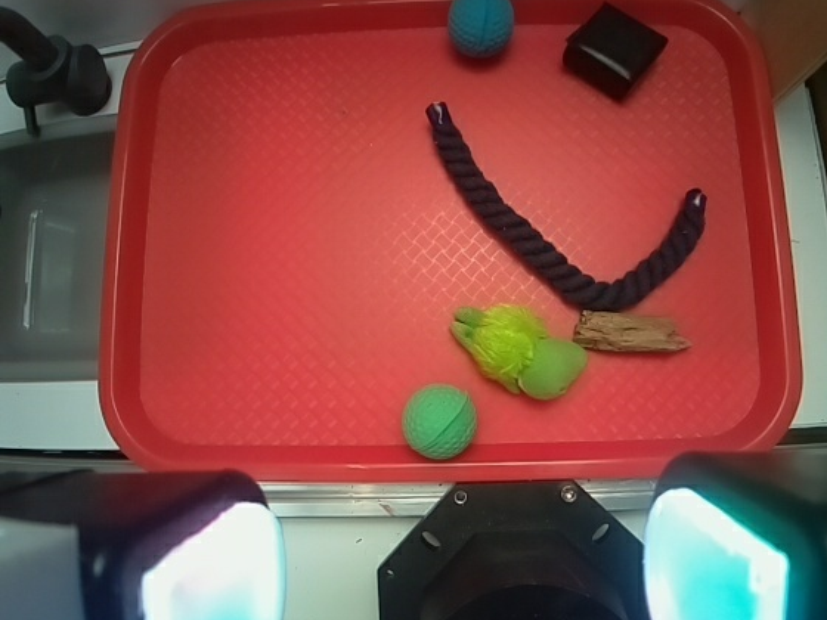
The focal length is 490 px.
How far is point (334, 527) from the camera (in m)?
0.29
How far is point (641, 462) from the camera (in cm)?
27.2
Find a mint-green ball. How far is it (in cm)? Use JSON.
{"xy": [440, 419], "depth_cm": 26.4}
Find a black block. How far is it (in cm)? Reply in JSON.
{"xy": [612, 49], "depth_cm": 29.7}
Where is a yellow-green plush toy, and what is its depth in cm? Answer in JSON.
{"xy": [517, 349], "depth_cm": 26.8}
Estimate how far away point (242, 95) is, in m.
0.32
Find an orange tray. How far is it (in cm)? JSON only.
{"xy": [265, 260], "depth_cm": 30.8}
